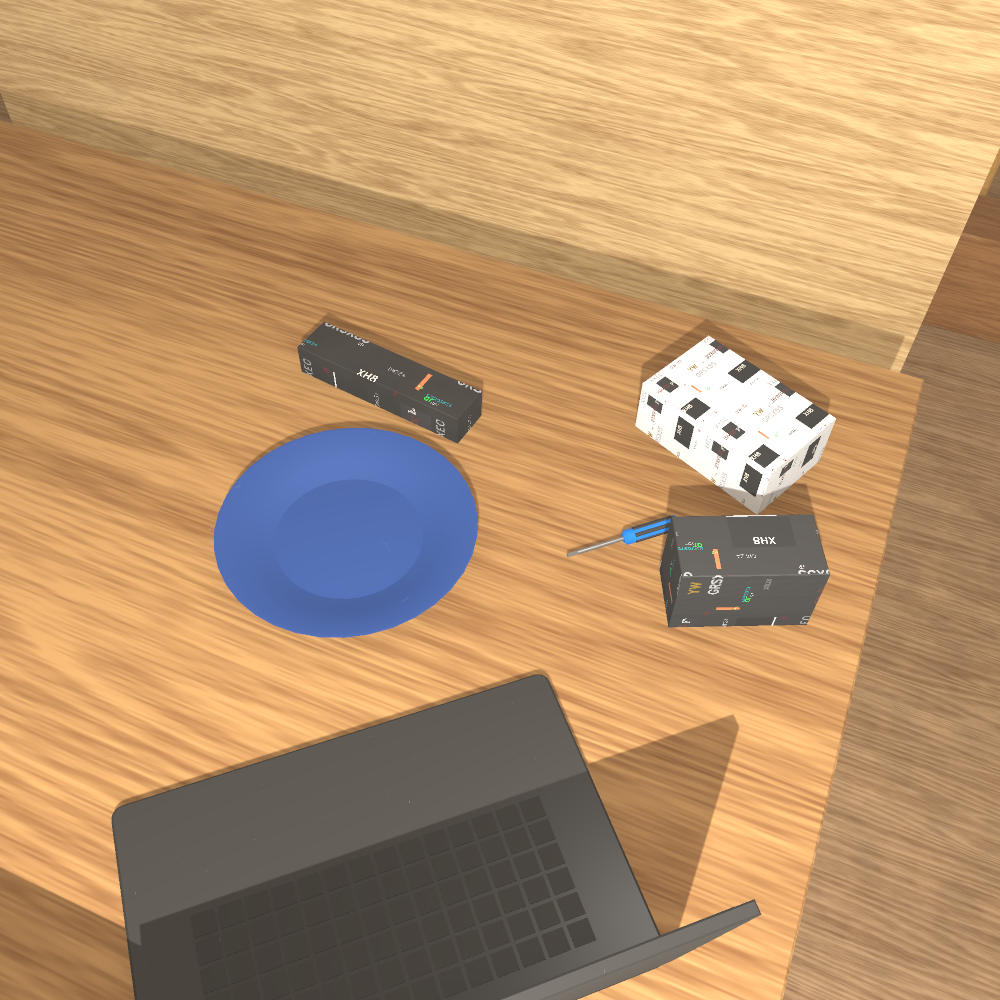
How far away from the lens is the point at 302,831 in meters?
0.762

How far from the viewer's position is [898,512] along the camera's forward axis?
184.4 centimetres

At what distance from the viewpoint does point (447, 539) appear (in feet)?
3.055

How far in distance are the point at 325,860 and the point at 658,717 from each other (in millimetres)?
284

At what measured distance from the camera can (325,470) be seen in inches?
38.76

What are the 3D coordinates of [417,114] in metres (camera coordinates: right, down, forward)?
(-0.120, -0.561, 1.495)

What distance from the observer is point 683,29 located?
4.103ft

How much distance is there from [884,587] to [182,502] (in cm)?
123.5

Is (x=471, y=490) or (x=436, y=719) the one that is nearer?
(x=436, y=719)

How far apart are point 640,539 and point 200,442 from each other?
441 millimetres

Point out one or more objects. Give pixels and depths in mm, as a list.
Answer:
- box (742,570): 834 mm

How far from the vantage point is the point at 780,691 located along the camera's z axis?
0.854 meters

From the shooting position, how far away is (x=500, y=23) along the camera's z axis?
134.0cm

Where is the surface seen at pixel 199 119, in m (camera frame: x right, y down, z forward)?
(-0.488, -0.618, 1.670)

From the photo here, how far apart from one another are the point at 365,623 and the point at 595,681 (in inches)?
7.84

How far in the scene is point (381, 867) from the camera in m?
0.746

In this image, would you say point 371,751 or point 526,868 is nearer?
point 526,868

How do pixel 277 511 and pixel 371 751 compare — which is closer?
pixel 371 751
